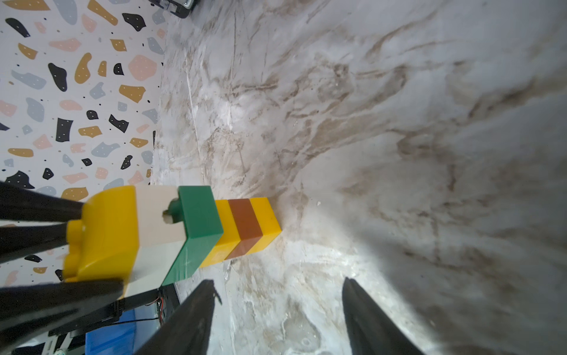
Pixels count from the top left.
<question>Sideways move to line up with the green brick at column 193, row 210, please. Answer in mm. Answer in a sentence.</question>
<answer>Relative to the jaws, the side-to-side position of the green brick is 48 millimetres left.</answer>
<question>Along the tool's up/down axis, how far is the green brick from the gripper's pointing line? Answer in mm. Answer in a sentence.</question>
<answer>The TCP, moving up or down in the tool frame to center on the green brick, needs to go 23 millimetres up.</answer>
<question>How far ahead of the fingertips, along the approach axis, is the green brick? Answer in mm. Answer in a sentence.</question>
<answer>The fingertips would draw even with the green brick after a forward move of 28 millimetres.</answer>
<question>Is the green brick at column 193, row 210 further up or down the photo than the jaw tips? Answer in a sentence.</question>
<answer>In the photo, the green brick at column 193, row 210 appears further up.</answer>
